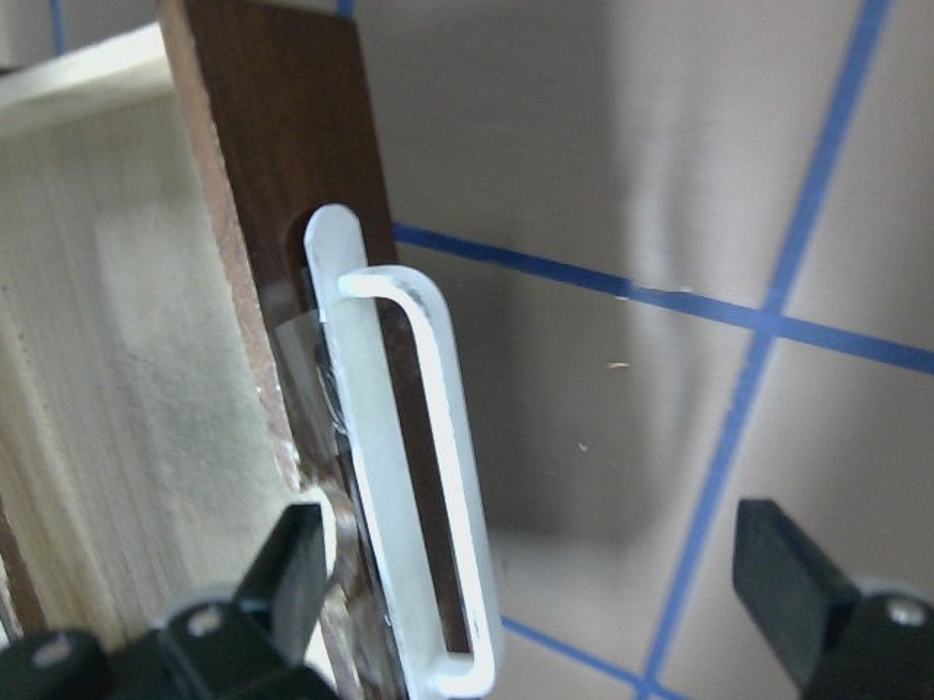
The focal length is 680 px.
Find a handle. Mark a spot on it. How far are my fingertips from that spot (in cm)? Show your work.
Where the fingertips would meet: pixel (527, 513), depth ≈ 15.9 cm
Handle: pixel (440, 674), depth ≈ 24.8 cm
Forward = object depth − fingertip depth = 24.8 − 15.9 = 8.9 cm
Right of the fingertips ≈ -2.5 cm
Down from the fingertips ≈ 8.1 cm
Straight-line distance = √(forward² + right² + down²) = √(8.9² + (-2.5)² + 8.1²) = 12.3 cm
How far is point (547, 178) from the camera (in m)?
0.325
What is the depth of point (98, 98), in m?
0.240
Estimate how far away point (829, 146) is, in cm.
26.7
